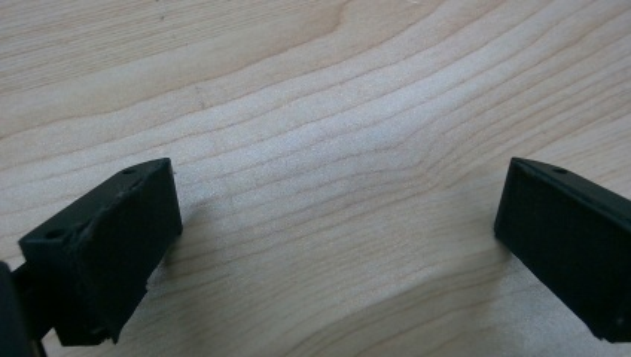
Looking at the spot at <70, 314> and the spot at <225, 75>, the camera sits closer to the spot at <70, 314>.
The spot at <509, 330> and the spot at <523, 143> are 2.4 inches apart.
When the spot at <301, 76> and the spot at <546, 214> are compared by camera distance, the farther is the spot at <301, 76>.
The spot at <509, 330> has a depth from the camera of 3.5 inches.
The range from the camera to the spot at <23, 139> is 4.2 inches.
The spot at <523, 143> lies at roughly 4.3 inches from the camera.
